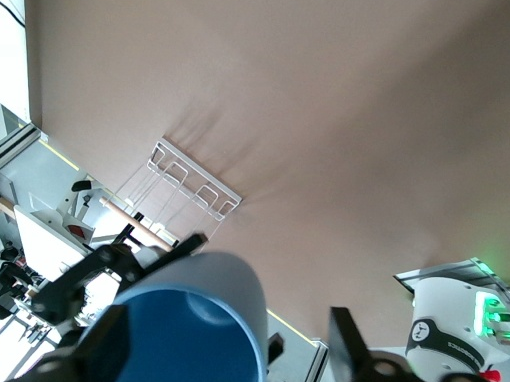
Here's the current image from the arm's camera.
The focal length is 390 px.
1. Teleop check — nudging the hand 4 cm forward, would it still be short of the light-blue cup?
Yes.
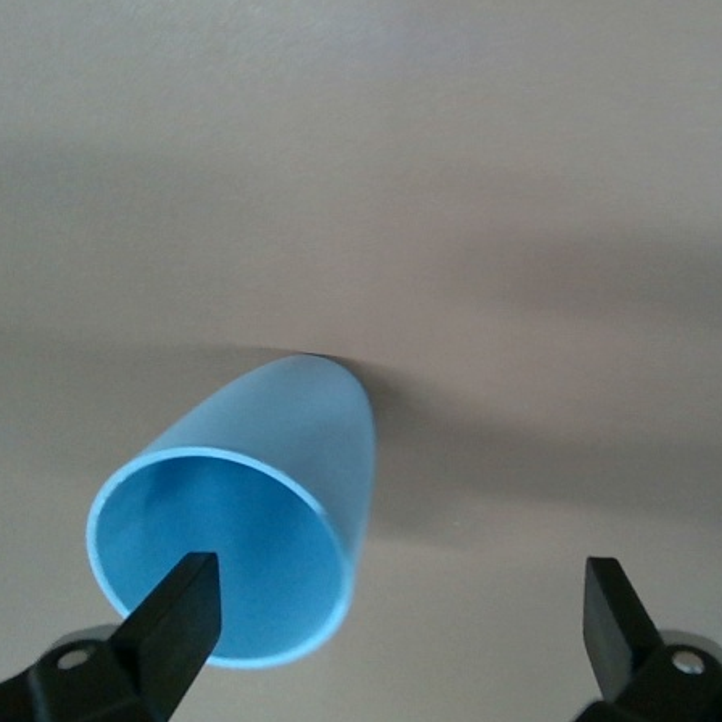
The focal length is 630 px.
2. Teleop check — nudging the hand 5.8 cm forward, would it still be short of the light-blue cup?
Yes.
